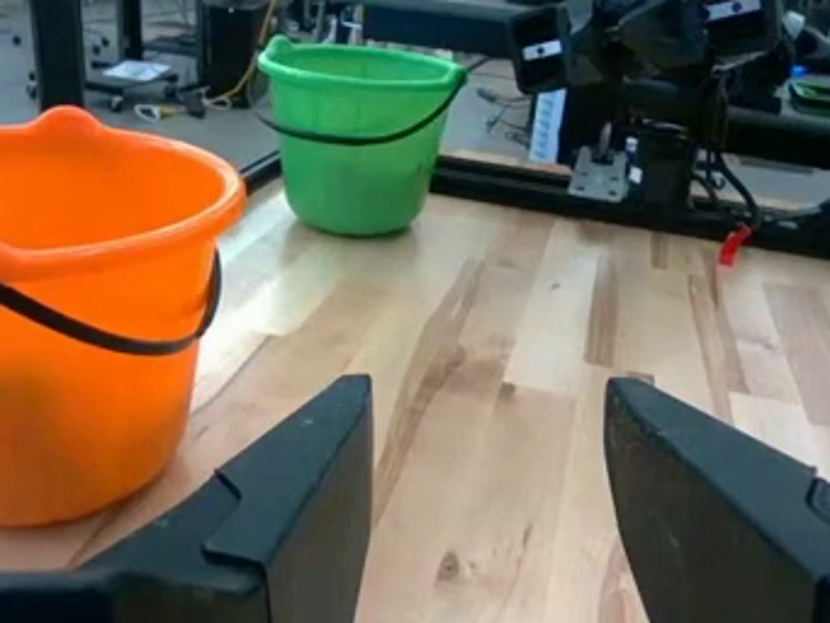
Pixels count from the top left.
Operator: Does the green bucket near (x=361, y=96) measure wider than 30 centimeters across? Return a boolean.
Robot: False
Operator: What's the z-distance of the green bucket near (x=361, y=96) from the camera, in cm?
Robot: Maybe 56.9 centimeters.
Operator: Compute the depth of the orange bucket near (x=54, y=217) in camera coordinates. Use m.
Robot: Approximately 0.383 meters.
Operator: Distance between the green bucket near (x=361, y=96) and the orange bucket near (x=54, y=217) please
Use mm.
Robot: Approximately 251 millimeters.
